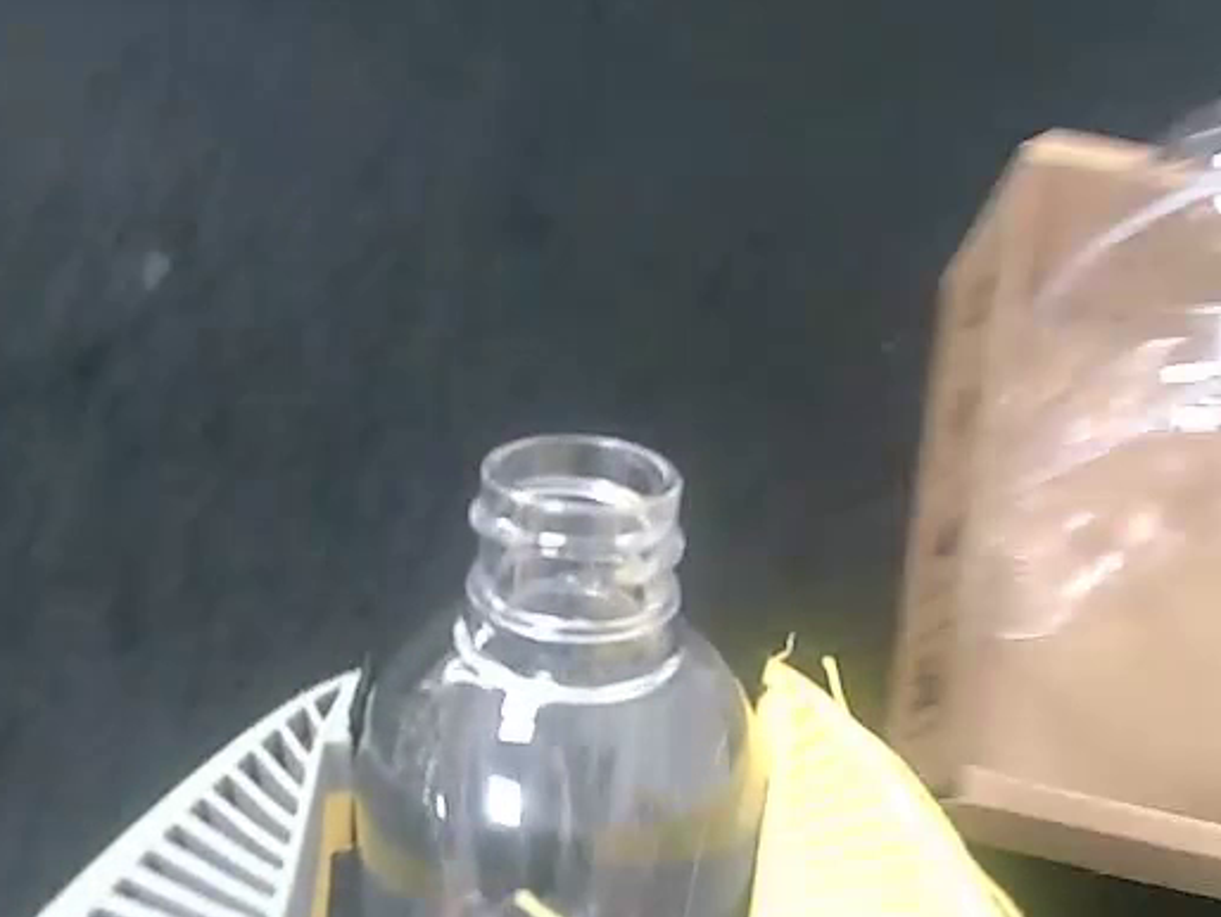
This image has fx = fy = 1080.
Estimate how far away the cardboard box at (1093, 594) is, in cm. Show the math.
True size ≈ 15.5 cm
Opposite edges: (1093, 138), (1093, 868)
Size in pixels = 868 - 138 = 730 px
Distance = focal length × true size / size in pixels = 1080 × 15.5 / 730 = 22.9 cm
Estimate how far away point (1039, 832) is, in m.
0.196
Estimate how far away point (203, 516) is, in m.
0.274
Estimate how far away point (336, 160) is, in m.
0.309
